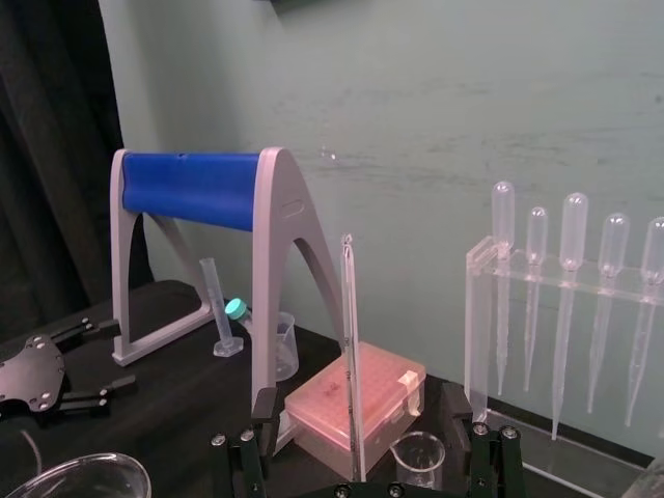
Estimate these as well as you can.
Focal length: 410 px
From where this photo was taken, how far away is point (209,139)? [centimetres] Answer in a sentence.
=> The distance between the lens and point (209,139) is 102.9 cm.
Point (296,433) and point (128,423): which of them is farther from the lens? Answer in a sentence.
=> As for point (296,433) and point (128,423), the farther away is point (128,423).
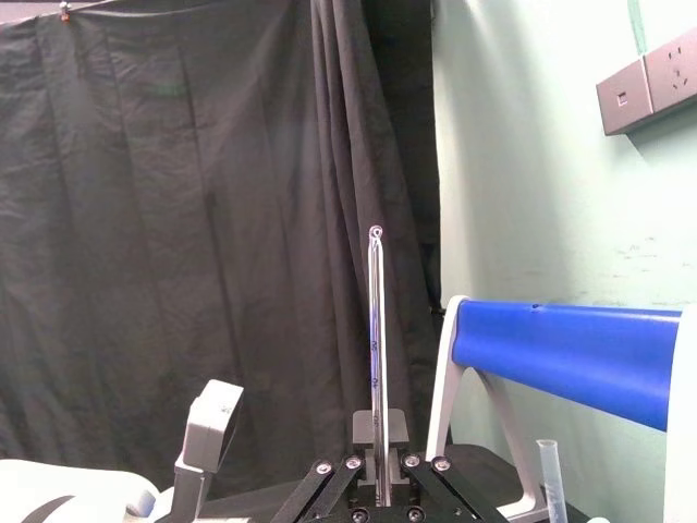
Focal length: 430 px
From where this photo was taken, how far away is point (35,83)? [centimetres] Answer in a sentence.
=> The distance between the lens and point (35,83) is 117.1 cm.
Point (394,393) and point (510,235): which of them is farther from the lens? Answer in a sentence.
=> As for point (394,393) and point (510,235), the farther away is point (510,235).
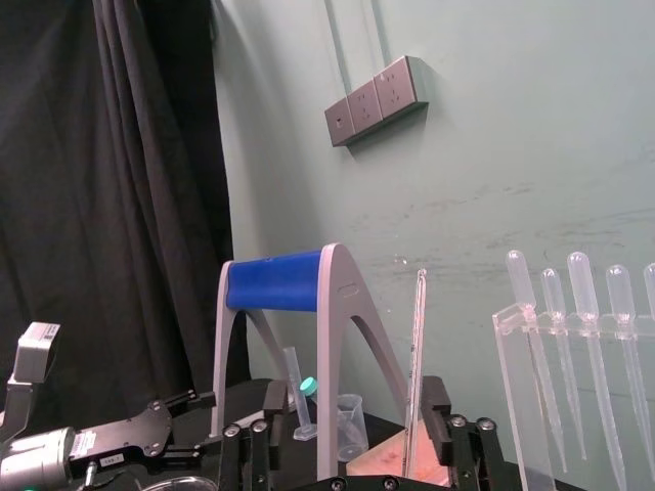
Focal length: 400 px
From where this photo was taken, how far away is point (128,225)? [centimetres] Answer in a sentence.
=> The distance between the lens and point (128,225) is 108.7 cm.
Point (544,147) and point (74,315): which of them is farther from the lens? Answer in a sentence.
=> As for point (544,147) and point (74,315), the farther away is point (74,315).
